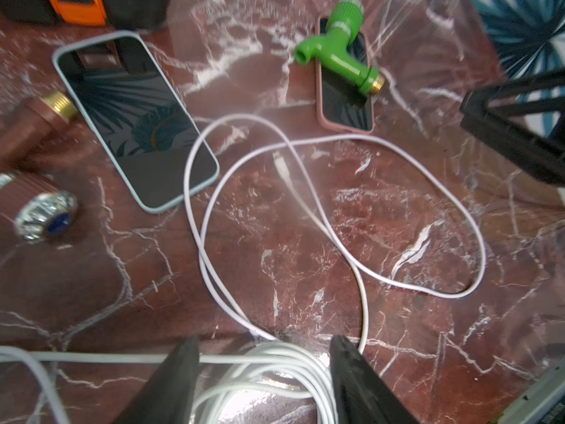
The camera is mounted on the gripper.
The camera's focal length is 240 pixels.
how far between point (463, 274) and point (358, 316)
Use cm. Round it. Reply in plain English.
The vector from point (463, 274) to point (358, 316) has a length of 17 cm.

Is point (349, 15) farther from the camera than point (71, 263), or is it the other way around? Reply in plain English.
From the camera's viewpoint, the farther of point (349, 15) and point (71, 263) is point (349, 15).

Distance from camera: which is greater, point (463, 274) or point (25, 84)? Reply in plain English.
From the camera's viewpoint, the farther of point (463, 274) and point (25, 84) is point (463, 274).

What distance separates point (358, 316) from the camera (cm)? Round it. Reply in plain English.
Along the camera's viewing axis, point (358, 316) is 24 cm out.

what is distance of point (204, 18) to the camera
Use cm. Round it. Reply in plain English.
Point (204, 18) lies at roughly 25 cm from the camera.

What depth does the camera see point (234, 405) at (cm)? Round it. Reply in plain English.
The estimated depth of point (234, 405) from the camera is 18 cm.

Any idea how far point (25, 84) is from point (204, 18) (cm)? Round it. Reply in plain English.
The Euclidean distance from point (25, 84) to point (204, 18) measures 18 cm.

